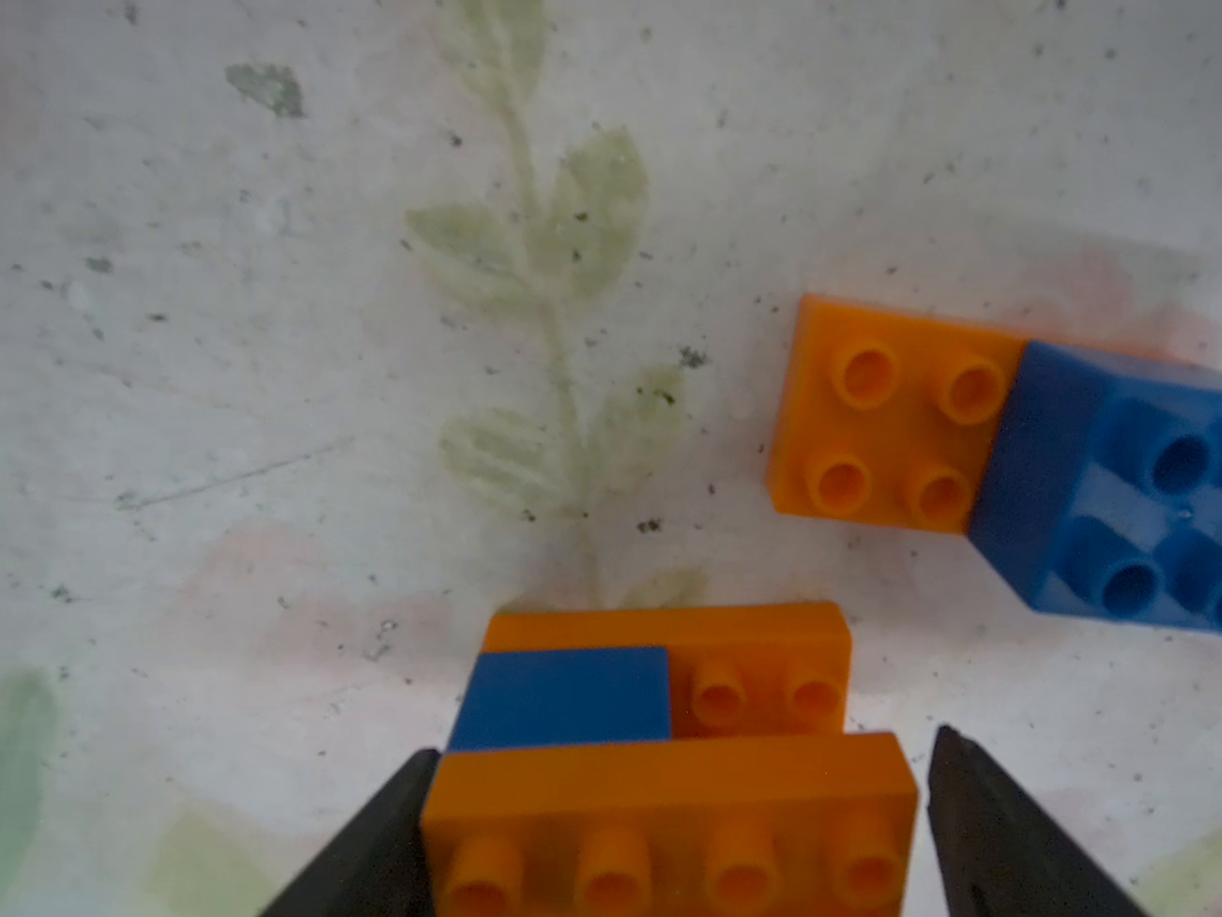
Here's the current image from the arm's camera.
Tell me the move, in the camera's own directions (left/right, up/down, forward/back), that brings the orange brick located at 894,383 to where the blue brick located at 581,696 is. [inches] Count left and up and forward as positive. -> 1.8, -1.7, 0.3
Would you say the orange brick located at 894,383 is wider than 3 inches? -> No
